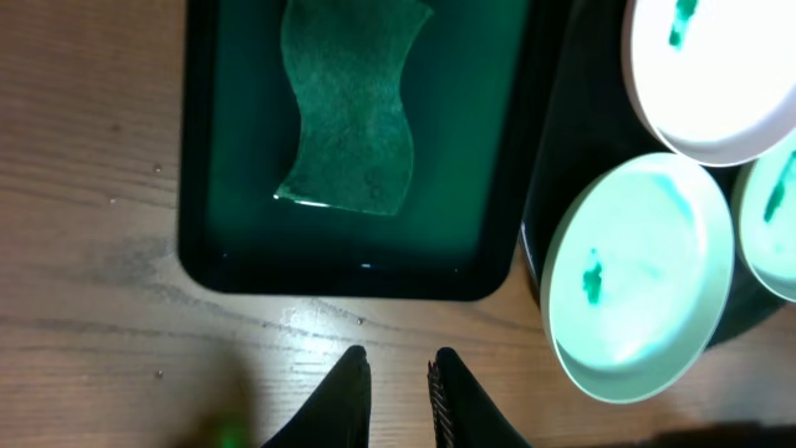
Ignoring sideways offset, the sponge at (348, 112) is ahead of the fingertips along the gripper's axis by 144 mm.
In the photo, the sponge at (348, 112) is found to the left of the gripper.
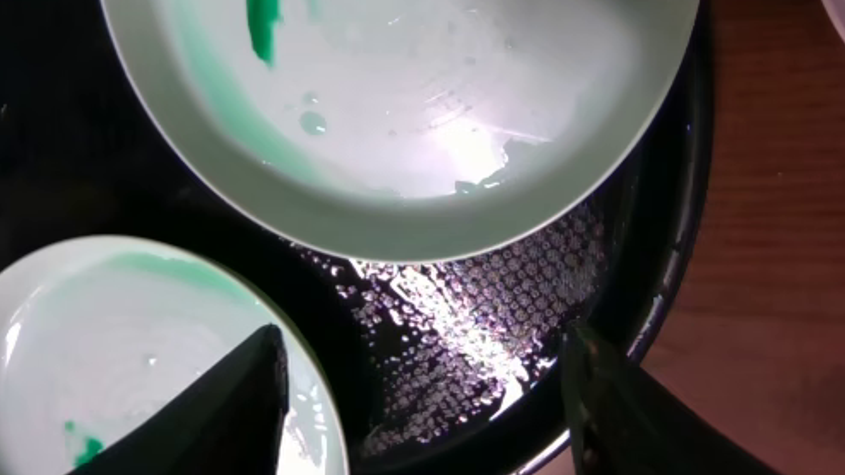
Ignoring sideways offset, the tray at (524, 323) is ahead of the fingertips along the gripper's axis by 95 mm.
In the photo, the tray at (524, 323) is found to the right of the gripper.
